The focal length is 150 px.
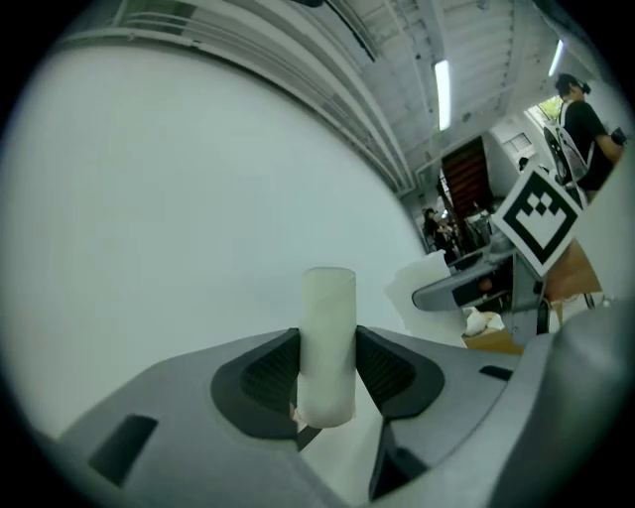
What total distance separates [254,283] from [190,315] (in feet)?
0.320

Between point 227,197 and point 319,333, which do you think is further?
point 227,197

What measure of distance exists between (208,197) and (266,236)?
120 mm

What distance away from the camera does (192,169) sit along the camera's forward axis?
19.8 cm

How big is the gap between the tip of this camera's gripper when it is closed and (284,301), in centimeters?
14.8

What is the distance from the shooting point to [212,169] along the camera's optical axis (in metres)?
0.228

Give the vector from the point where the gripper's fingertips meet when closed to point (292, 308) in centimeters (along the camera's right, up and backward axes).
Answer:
(-5.6, -4.0, -13.4)

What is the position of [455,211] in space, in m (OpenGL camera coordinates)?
(4.170, 1.278, -3.592)

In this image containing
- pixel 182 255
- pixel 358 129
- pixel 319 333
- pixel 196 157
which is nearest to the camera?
pixel 319 333

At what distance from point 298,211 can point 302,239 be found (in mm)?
79

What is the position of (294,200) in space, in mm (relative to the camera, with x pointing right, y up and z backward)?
(-67, 133, -365)

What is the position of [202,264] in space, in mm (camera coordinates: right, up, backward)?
(-157, -15, -169)

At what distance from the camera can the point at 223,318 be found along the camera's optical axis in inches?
6.48

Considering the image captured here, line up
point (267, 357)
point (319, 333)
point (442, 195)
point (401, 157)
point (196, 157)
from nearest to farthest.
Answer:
point (267, 357) → point (319, 333) → point (196, 157) → point (401, 157) → point (442, 195)

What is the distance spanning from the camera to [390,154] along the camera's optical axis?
1.854 m

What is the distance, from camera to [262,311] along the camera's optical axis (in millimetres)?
206

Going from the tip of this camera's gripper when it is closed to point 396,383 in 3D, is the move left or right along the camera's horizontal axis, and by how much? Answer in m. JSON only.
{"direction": "right", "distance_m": 0.031}

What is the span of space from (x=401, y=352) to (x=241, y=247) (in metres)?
0.237

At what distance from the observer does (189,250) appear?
0.161m

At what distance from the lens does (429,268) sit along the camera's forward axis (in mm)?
167

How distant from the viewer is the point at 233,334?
0.541ft

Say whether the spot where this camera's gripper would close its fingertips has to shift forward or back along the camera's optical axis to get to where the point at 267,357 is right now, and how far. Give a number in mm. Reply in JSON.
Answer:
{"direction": "back", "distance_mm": 43}

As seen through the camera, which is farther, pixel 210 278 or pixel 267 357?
pixel 210 278

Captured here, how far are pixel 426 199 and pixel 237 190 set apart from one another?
5365 mm

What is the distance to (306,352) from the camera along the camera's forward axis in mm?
98

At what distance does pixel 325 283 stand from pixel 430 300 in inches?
4.84

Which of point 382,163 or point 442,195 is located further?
point 442,195
